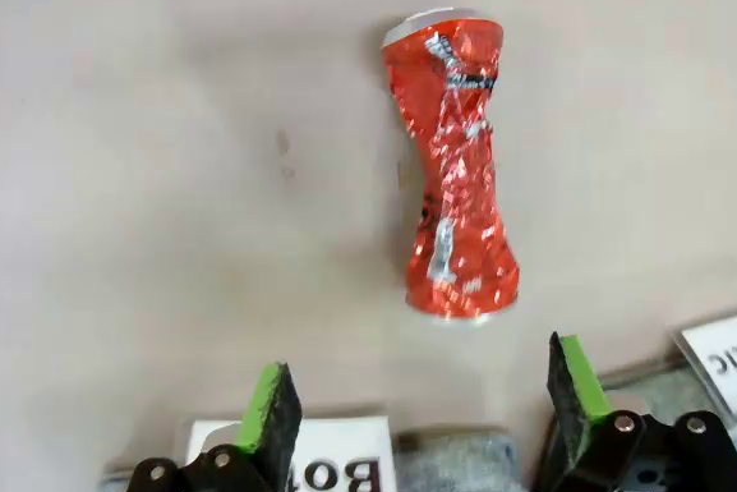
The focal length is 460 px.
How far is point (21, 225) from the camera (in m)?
0.19
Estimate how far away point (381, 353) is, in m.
0.24
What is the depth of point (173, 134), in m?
0.20
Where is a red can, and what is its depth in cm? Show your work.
Location: (454, 168)
Endpoints: (440, 9), (461, 318)
Size in the image = √((461 − 440)² + (318 − 9)²) = 310 px
Real size ≈ 12.6 cm
Distance from the camera = focal length × real size / size in the image = 460 × 12.6 / 310 = 18.7 cm
